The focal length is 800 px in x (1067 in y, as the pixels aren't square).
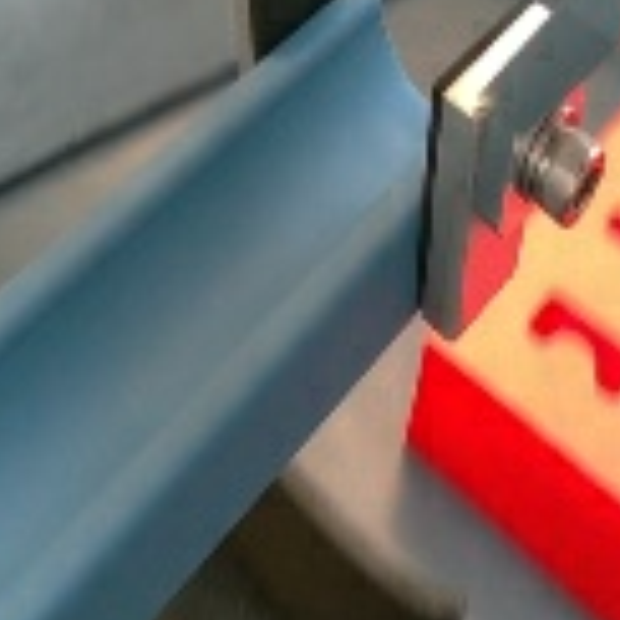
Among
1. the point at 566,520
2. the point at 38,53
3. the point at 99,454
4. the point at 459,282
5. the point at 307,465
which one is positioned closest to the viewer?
the point at 99,454

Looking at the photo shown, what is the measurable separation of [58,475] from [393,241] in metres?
0.06

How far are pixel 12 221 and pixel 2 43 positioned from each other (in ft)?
0.23

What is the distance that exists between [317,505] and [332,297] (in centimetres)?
12.9

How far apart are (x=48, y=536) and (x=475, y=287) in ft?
0.25

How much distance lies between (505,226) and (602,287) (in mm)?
221

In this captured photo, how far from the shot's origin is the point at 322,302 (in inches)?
5.04

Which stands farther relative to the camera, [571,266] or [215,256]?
[571,266]

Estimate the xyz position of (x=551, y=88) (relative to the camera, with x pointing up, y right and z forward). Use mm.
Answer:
(25, 37, 120)

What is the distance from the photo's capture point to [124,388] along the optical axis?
12.0 cm

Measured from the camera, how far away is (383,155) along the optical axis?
0.15 metres

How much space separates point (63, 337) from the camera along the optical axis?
120mm

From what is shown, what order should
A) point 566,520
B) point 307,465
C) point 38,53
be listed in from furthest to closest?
point 38,53 > point 307,465 > point 566,520

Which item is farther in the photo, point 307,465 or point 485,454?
point 307,465

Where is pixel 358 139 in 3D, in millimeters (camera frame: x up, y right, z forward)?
(24, 9, 148)

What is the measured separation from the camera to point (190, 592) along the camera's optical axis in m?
0.28

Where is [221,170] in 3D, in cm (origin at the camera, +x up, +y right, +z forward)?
(1.8, -1.5, 13.7)

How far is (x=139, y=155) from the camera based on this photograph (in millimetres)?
434

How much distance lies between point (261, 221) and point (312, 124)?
20 mm

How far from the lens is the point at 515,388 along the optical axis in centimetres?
29.4

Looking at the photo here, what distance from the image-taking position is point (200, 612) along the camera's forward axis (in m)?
0.28

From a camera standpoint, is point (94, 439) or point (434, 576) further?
point (434, 576)

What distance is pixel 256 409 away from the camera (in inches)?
4.87
